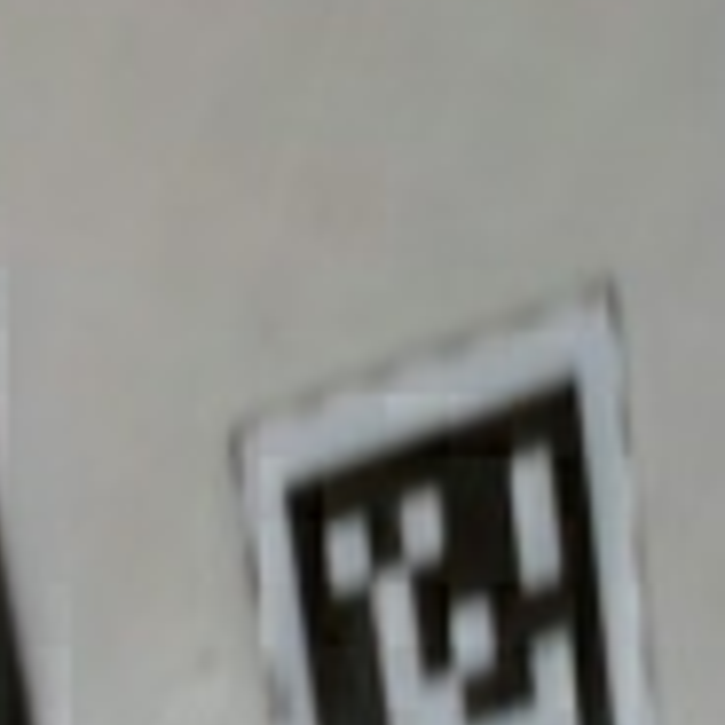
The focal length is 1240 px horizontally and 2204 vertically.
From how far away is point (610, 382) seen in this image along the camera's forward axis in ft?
0.258

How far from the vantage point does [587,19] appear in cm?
7.6

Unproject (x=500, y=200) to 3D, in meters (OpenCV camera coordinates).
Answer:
(0.009, -0.006, 0.077)

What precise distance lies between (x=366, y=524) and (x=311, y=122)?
0.015m

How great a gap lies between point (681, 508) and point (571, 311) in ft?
0.034

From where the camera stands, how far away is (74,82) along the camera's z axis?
0.077 metres

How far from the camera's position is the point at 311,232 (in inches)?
3.08

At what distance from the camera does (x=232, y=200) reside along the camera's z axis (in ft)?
0.257

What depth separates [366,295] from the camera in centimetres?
7.9

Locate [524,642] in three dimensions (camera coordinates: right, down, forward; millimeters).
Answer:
(11, 10, 82)

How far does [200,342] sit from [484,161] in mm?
19

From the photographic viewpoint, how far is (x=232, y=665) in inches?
3.26

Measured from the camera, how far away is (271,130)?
77 mm

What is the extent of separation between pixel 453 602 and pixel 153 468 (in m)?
0.020

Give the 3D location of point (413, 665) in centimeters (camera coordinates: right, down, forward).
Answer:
(0.3, 1.1, 8.2)

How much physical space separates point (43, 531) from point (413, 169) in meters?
0.028

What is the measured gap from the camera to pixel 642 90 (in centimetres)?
7.6
